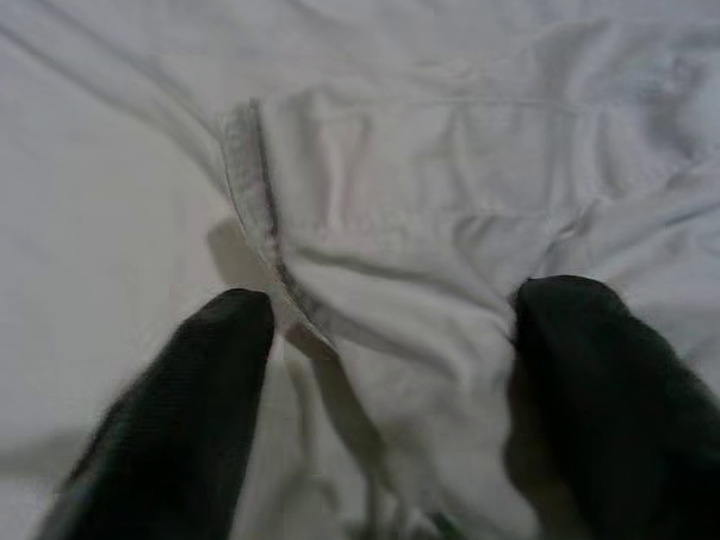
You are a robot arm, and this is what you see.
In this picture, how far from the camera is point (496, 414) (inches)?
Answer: 3.3 in
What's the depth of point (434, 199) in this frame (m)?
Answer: 0.100 m
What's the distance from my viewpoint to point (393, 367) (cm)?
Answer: 9.3 cm
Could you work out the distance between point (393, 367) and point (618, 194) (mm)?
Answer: 66 mm
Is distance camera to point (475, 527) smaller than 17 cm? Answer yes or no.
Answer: yes
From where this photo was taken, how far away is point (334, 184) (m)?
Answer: 0.110 m
